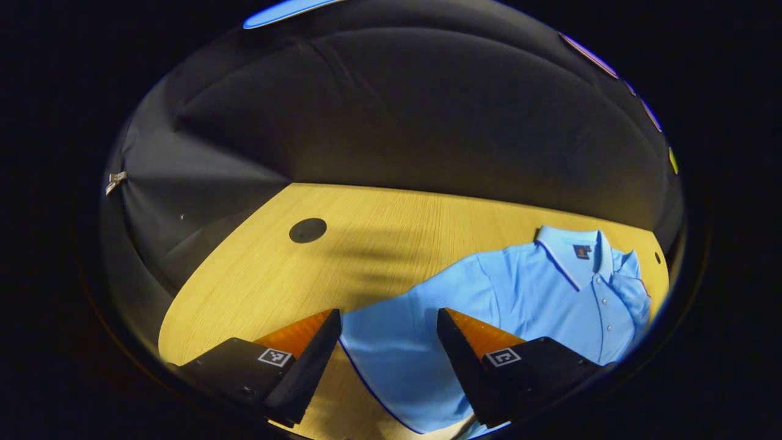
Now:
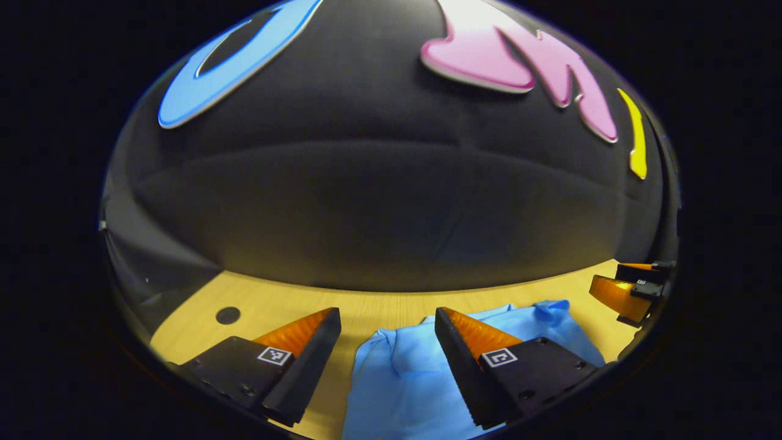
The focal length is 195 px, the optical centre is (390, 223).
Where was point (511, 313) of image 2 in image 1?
[600, 234]
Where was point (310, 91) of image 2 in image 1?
out of view
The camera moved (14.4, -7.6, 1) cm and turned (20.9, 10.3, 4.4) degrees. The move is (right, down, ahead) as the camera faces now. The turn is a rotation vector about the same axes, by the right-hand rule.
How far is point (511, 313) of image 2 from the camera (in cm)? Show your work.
Same point in image 1: (600, 234)
Lens distortion: too large to triangulate
Depth by eye ~ 20.6 cm
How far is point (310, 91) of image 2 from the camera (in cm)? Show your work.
Same point in image 1: out of view, so can't triangulate
Depth by eye ~ 12.0 cm
